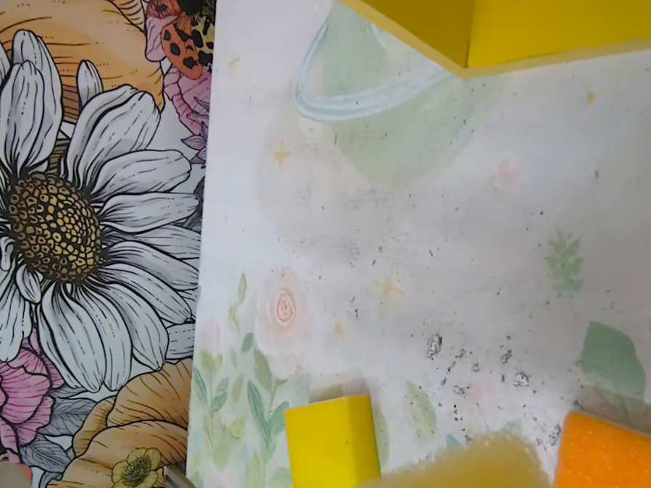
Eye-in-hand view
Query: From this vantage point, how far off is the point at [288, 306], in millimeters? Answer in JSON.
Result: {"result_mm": 464}
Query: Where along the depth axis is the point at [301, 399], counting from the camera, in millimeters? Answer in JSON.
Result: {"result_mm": 437}
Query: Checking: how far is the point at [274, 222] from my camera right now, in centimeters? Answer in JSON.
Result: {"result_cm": 49.3}
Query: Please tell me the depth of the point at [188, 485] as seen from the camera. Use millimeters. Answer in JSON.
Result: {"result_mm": 607}
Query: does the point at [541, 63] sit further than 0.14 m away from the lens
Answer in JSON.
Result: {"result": true}
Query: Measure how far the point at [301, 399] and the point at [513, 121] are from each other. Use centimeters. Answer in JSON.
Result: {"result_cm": 28.1}
